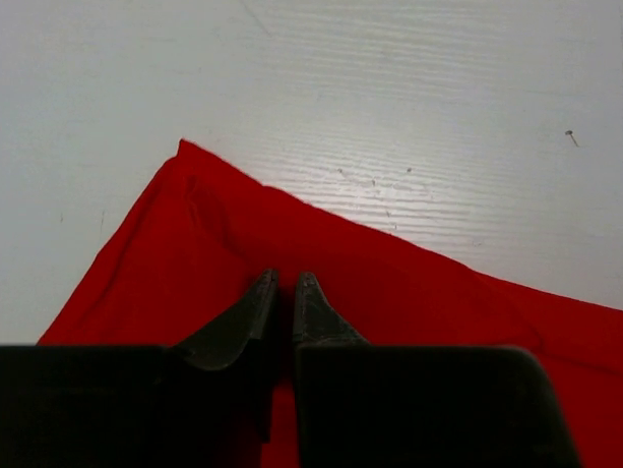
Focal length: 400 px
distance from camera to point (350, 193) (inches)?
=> approx. 8.6 inches
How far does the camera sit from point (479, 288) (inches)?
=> approx. 8.3 inches
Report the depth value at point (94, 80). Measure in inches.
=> approx. 8.9 inches
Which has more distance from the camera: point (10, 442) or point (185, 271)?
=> point (185, 271)
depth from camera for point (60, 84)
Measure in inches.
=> approx. 8.9 inches
